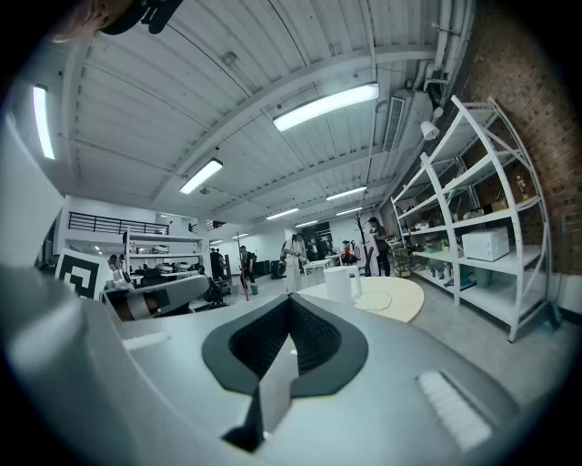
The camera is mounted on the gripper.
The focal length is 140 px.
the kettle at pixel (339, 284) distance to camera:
0.65 metres
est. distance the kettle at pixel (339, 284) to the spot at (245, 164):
2.67 metres
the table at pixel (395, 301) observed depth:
0.59 metres
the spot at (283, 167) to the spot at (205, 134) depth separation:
1.29 metres
